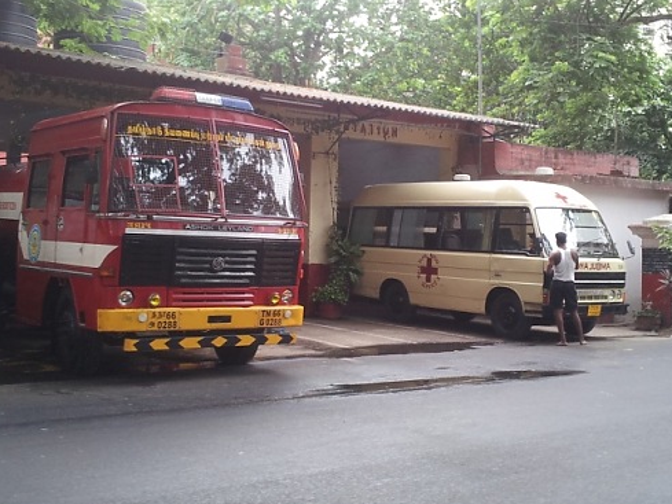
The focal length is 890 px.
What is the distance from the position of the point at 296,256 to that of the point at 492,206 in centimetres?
528

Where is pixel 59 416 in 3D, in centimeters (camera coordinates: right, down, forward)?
(-231, 138, 760)

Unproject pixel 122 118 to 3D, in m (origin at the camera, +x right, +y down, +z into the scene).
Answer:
(-2.21, -1.39, 9.32)

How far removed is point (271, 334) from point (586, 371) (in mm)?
3859

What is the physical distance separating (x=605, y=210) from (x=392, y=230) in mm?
4716

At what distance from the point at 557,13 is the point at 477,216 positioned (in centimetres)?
701

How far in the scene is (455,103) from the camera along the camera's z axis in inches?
997

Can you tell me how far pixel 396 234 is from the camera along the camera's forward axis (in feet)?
52.8

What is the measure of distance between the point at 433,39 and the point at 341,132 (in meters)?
10.9

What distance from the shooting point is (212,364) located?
35.3 feet

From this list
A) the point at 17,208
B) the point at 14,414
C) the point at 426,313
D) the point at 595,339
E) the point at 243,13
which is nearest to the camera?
the point at 14,414

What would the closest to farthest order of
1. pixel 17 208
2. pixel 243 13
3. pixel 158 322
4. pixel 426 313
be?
1. pixel 158 322
2. pixel 17 208
3. pixel 426 313
4. pixel 243 13

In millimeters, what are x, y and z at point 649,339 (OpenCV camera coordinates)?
(5192, 1457, 14598)

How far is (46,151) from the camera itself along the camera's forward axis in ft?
35.0

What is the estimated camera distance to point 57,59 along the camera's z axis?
1187 centimetres

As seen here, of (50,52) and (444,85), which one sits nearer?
(50,52)

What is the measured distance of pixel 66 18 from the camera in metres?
11.4

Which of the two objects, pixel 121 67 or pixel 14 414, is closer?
pixel 14 414

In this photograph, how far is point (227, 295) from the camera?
376 inches

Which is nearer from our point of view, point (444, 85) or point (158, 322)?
point (158, 322)

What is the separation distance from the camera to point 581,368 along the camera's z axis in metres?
11.0

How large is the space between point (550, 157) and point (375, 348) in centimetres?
701

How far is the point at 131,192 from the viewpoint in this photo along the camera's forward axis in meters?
9.15
